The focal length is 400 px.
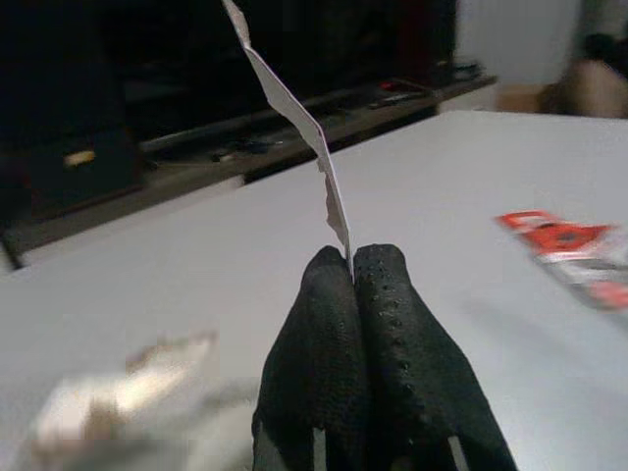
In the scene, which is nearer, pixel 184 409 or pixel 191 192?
pixel 184 409

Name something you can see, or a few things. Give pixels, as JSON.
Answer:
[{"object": "thin white paper scrap", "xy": [298, 117]}]

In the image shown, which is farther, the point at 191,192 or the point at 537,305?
the point at 191,192

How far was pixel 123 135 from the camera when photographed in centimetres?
86.0

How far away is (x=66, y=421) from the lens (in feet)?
0.79

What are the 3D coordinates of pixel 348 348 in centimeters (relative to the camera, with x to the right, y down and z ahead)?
(0.5, 1.7, 6.1)

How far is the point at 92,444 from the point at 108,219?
2.405 feet

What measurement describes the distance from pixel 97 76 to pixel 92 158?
16.8cm

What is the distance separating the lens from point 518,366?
23.9 centimetres

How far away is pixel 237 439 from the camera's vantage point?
217 millimetres

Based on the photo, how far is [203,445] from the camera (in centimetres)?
21.5

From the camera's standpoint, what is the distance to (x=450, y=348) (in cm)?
6.4

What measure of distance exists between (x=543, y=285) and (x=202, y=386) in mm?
257

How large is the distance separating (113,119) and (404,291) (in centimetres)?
93.0

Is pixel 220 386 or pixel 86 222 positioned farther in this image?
pixel 86 222

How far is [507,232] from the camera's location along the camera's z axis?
15.00 inches

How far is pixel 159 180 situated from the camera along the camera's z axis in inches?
37.69

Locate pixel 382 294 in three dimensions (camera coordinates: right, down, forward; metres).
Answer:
(0.011, 0.010, 0.072)
